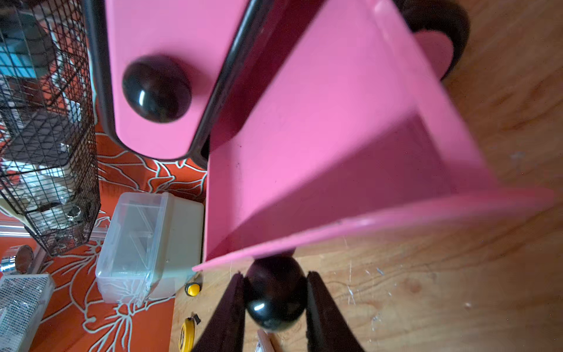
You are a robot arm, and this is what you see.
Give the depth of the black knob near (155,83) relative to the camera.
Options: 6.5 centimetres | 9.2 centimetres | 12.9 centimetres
9.2 centimetres

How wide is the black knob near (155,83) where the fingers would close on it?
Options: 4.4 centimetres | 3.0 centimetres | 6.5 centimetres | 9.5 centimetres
3.0 centimetres

